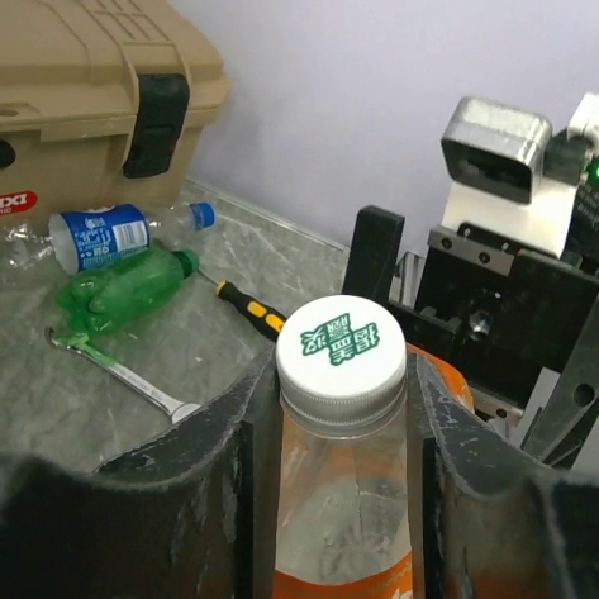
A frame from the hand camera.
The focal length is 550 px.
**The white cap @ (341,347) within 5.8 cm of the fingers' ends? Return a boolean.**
true

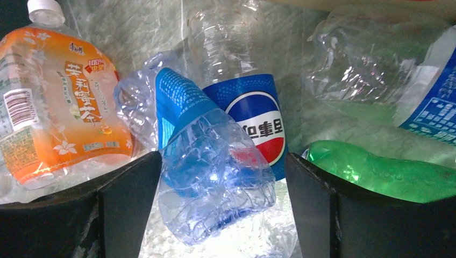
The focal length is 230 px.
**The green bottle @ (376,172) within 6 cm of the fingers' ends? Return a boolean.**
false

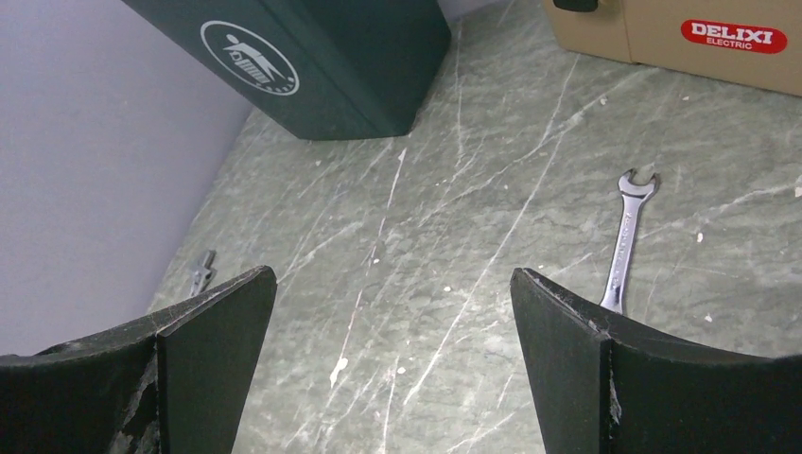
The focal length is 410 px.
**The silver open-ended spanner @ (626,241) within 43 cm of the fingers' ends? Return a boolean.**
true

